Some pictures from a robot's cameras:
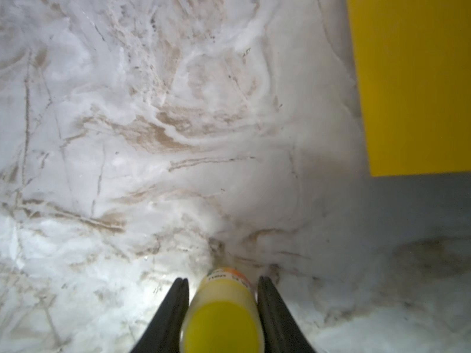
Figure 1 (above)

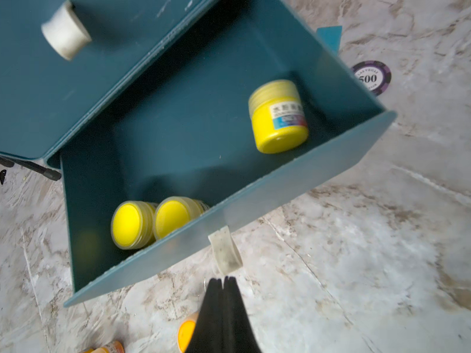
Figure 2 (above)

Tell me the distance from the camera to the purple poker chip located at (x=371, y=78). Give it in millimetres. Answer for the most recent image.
Roughly 211 millimeters
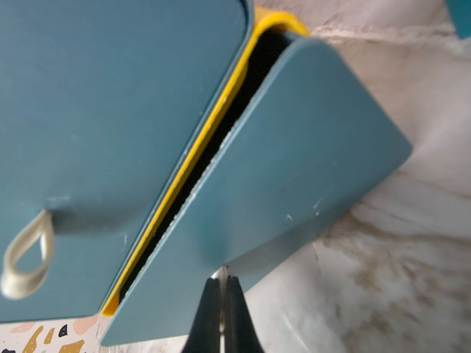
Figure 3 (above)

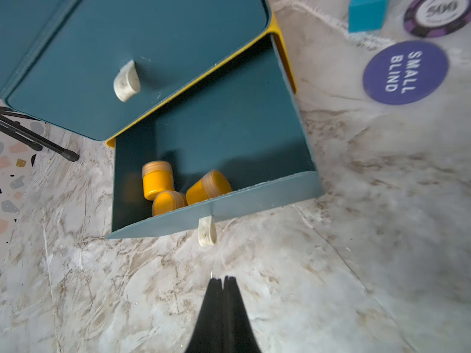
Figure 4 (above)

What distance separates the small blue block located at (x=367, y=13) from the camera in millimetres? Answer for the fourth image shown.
Roughly 164 millimeters
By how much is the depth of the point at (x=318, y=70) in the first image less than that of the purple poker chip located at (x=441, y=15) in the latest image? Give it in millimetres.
34 millimeters
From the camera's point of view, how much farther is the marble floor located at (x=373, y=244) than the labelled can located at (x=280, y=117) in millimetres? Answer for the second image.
Roughly 52 millimeters
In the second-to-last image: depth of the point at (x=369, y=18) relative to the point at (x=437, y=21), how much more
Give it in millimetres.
Roughly 26 millimeters
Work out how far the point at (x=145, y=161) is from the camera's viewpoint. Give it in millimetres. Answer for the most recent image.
Roughly 236 millimeters
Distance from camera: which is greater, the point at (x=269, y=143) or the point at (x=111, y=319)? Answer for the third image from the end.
The point at (x=111, y=319)
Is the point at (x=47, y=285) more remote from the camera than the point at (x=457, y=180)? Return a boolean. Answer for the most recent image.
True
